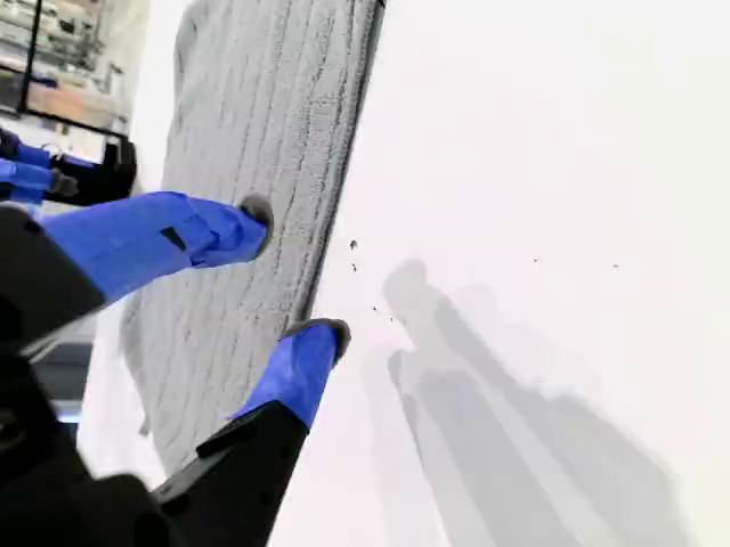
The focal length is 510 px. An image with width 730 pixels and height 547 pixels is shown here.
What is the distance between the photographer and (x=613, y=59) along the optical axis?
0.116 metres

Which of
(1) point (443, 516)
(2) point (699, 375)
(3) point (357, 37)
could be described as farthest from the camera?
(3) point (357, 37)

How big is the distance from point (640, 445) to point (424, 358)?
0.062 meters

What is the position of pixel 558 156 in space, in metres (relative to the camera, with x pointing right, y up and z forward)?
(0.046, 0.028, 0.124)

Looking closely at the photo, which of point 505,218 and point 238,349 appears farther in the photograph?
point 238,349

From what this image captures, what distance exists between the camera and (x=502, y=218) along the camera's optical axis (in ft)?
0.444

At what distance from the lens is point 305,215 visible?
0.734 feet

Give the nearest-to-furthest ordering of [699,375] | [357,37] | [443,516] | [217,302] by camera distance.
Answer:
1. [699,375]
2. [443,516]
3. [357,37]
4. [217,302]

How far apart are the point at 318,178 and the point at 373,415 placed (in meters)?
0.104

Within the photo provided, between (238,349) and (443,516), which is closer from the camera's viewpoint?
(443,516)

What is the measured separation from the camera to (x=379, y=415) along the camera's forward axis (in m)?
0.162

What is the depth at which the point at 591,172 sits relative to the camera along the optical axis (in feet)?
0.383

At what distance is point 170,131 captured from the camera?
43.4 cm

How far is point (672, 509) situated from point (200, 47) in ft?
1.322

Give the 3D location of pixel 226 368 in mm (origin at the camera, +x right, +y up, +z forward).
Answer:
(-75, -51, 272)

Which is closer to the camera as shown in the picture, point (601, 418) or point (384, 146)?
point (601, 418)

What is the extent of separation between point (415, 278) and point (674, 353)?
0.076 meters

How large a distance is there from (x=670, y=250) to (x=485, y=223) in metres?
0.048

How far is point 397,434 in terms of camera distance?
6.05 inches

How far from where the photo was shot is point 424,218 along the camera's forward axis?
6.30 inches

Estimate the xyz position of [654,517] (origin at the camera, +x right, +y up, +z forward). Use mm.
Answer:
(53, -46, 96)

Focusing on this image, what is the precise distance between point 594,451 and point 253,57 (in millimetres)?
270

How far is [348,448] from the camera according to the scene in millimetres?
172
